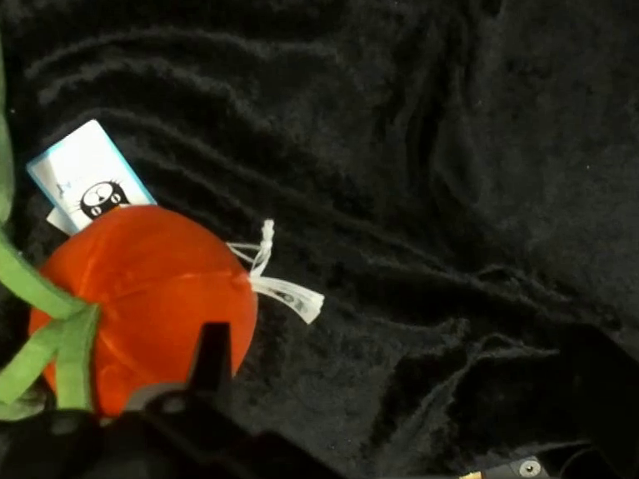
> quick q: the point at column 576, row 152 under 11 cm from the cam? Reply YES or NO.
NO
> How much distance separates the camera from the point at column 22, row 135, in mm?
approx. 222 mm
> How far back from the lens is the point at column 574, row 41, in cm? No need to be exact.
approx. 23 cm
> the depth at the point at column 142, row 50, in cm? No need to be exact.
approx. 22 cm
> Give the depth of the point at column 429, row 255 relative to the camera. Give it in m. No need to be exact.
approx. 0.25 m
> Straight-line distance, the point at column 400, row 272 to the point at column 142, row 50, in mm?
approx. 131 mm
